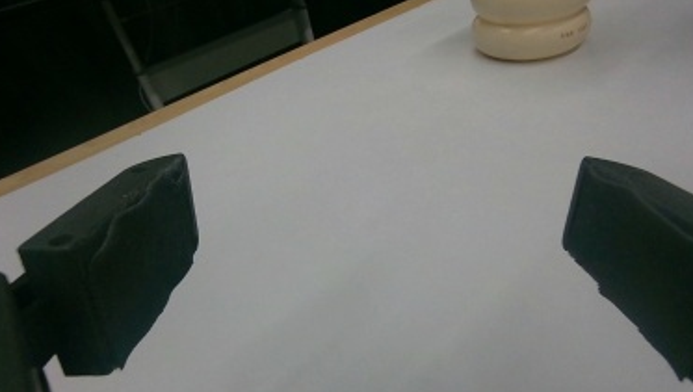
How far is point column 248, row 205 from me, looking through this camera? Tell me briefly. Depth: 27.5 cm.
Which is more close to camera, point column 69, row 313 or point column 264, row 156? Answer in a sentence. Point column 69, row 313 is closer.
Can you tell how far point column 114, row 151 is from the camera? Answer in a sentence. Its depth is about 38.2 cm.
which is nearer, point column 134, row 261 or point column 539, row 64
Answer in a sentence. The closer one is point column 134, row 261.
